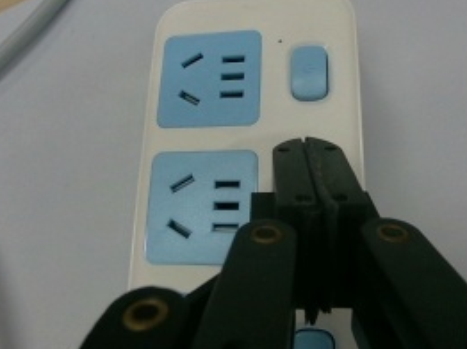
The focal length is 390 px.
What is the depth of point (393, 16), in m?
0.158
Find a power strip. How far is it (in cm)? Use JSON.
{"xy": [255, 77], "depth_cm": 12.5}
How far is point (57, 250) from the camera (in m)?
0.151
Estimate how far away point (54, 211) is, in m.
0.156
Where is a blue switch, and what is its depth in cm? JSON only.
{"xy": [307, 56], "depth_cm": 12.3}
